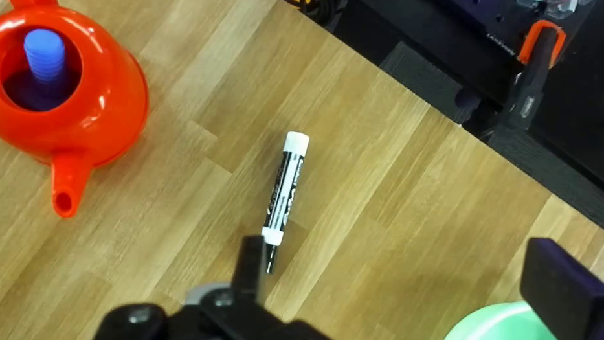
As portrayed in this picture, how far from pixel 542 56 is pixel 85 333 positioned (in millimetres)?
428

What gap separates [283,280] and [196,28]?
22.3cm

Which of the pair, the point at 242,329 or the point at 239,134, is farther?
the point at 239,134

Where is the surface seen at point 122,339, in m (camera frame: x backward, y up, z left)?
(-0.098, -0.035, 0.037)

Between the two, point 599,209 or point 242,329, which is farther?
point 599,209

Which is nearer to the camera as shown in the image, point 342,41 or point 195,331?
point 195,331

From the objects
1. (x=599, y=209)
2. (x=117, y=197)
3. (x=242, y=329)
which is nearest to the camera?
(x=242, y=329)

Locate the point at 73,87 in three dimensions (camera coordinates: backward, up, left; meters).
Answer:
(-0.331, 0.056, 0.156)

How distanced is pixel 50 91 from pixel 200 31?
0.437ft

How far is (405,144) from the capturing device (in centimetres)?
41.6

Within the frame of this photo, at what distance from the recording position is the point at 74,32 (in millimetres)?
309

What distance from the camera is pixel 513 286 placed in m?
0.410

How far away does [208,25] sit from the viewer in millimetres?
407

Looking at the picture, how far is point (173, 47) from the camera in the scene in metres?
0.402

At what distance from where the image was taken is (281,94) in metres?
0.409

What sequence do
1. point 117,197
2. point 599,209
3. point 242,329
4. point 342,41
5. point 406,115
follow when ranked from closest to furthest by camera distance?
point 242,329 < point 117,197 < point 406,115 < point 342,41 < point 599,209

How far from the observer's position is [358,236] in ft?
1.318

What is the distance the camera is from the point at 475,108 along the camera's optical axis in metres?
0.478

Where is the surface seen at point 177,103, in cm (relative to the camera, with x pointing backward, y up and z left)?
(-39.8, 5.5, 10.3)

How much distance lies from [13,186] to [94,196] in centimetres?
6.1

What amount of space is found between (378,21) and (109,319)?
0.369 metres

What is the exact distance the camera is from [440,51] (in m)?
0.418

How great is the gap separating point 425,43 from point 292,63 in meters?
0.116
